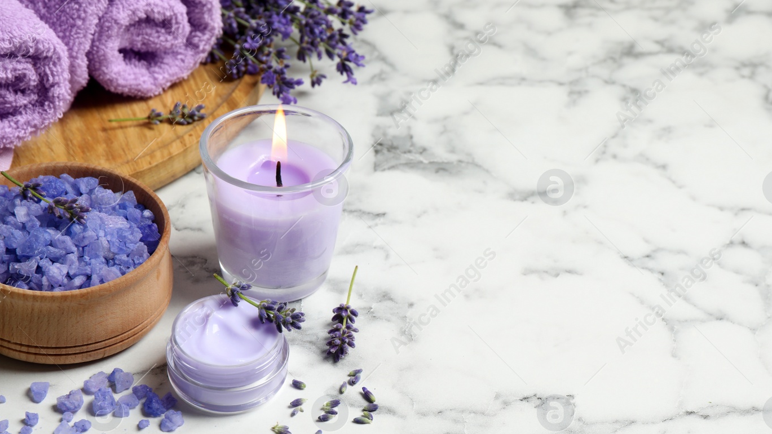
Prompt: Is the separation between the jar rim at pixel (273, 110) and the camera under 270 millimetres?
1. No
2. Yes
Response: 1

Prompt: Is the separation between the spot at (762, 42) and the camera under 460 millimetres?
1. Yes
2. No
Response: 2

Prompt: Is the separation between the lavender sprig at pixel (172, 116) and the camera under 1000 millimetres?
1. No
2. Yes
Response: 2

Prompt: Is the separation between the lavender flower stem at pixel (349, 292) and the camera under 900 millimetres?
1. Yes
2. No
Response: 1

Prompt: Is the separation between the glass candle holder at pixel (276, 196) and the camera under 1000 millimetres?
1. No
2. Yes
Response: 2

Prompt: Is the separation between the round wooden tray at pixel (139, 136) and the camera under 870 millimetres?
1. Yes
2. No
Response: 1

